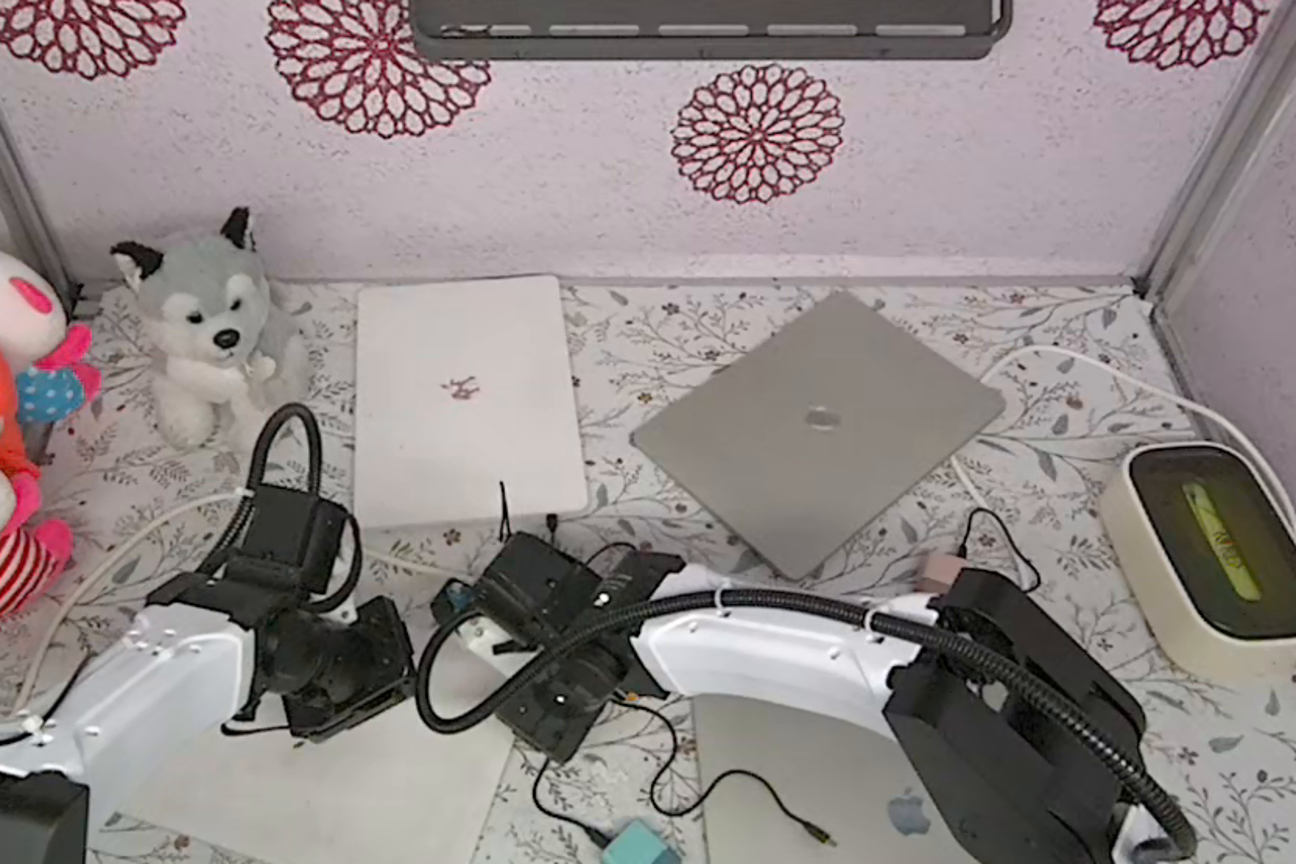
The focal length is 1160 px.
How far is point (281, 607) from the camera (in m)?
0.669
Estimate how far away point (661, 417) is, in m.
1.126
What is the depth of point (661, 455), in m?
1.095
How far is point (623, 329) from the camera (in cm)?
120.4
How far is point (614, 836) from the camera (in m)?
0.855
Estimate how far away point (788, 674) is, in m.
0.598
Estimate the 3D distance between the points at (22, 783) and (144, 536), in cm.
58.6
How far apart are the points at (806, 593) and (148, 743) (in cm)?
33.5
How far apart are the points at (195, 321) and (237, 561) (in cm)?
31.4
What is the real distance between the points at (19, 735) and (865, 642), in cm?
38.5
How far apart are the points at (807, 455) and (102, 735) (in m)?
0.736
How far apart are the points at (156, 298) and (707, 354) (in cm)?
53.5
